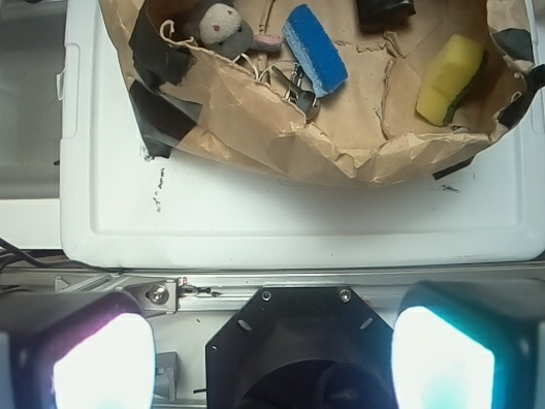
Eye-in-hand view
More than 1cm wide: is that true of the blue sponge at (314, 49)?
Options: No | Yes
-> Yes
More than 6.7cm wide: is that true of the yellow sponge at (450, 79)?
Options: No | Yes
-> No
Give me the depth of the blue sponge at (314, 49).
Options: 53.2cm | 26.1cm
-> 26.1cm
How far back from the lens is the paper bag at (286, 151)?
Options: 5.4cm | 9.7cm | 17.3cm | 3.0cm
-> 17.3cm
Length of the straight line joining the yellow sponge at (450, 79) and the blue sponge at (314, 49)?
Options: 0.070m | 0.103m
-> 0.103m
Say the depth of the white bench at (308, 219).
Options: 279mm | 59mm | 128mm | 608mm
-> 279mm
